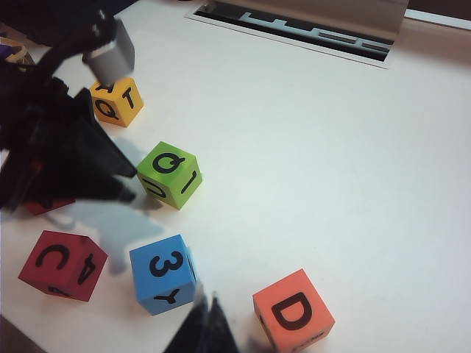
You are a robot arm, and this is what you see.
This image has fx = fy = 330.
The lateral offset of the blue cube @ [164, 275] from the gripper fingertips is 0.063 m to the left.
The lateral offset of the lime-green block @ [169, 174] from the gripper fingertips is 0.074 m to the left.
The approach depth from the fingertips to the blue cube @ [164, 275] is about 0.149 m.
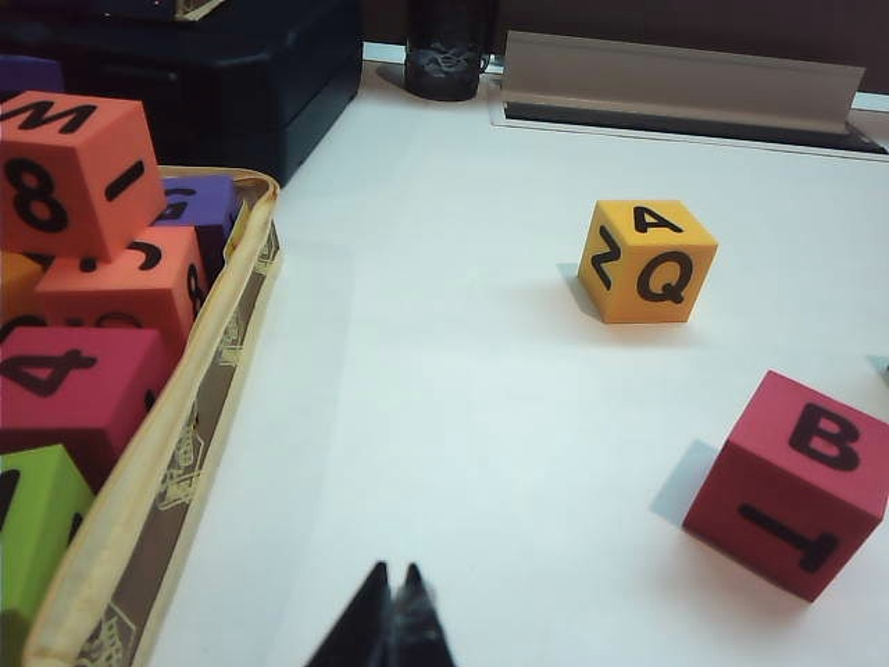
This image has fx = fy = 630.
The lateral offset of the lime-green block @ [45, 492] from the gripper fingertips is 0.101 m to the left.
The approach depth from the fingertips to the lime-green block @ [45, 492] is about 0.062 m.
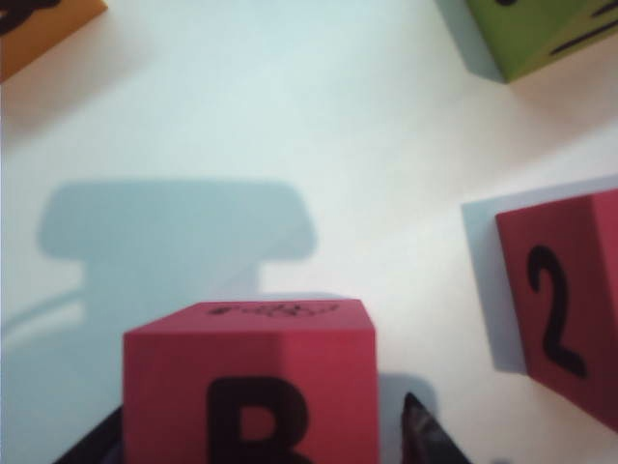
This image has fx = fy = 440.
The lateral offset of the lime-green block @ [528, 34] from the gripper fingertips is 0.063 m to the right.
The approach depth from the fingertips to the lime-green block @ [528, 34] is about 0.060 m.
